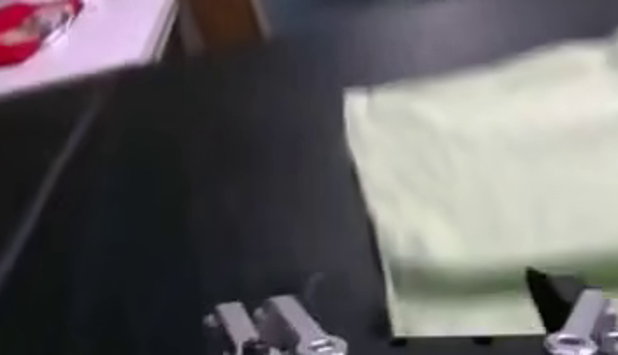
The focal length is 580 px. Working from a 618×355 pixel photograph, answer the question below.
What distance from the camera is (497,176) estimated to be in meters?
0.403

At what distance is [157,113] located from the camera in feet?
2.034

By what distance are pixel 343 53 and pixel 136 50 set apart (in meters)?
0.329

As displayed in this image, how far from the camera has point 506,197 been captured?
0.381 m

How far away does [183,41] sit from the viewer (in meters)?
1.277

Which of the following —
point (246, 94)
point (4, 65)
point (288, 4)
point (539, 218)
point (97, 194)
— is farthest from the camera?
point (288, 4)

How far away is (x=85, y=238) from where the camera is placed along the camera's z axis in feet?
1.559

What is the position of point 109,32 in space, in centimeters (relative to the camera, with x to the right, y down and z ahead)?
(-28.5, -21.3, 88.9)

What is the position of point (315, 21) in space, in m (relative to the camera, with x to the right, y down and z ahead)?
(0.040, -0.803, 2.979)

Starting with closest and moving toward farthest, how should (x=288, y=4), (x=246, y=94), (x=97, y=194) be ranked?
(x=97, y=194) → (x=246, y=94) → (x=288, y=4)

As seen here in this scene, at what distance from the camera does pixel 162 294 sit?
40.3 cm

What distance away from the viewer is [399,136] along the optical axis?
476mm

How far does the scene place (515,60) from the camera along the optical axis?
53.4 cm

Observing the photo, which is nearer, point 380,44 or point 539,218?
point 539,218

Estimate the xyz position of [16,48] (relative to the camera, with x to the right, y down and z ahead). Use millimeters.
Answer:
(-392, -178, 852)

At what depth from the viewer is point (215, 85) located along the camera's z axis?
2.107 ft

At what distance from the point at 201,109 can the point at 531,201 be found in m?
0.355

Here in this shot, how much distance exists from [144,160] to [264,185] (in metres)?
0.135

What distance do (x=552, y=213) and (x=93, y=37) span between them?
730mm

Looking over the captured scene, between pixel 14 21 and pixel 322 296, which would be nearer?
pixel 322 296

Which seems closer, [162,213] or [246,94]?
[162,213]

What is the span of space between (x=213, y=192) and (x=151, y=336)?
0.451ft

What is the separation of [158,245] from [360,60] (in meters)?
0.288
